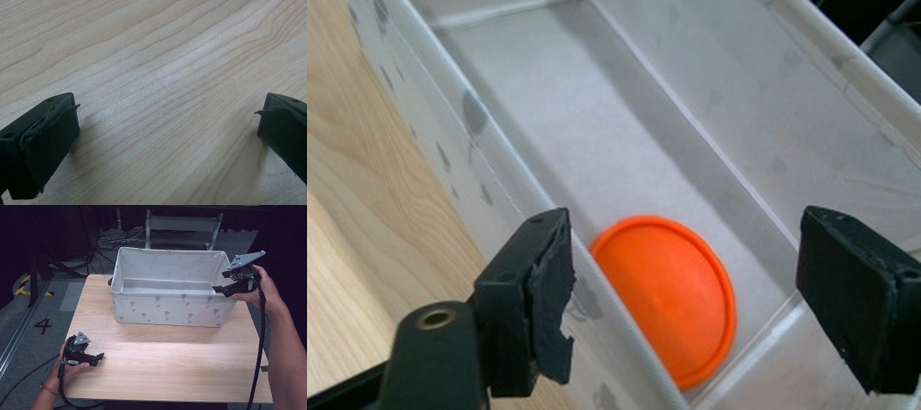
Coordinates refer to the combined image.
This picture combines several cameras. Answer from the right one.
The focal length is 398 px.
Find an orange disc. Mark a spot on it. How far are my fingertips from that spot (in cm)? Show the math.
Where the fingertips would meet: at (684, 229), depth ≈ 11.2 cm
Orange disc: at (668, 294), depth ≈ 36.0 cm
Forward = object depth - fingertip depth = 36.0 - 11.2 = 24.8 cm
Right of the fingertips ≈ 0.6 cm
Down from the fingertips ≈ 7.4 cm
Distance = √(forward² + right² + down²) = √(24.8² + 0.6² + 7.4²) = 25.9 cm
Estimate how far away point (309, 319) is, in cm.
27.6
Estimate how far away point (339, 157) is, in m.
0.330
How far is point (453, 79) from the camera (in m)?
0.176
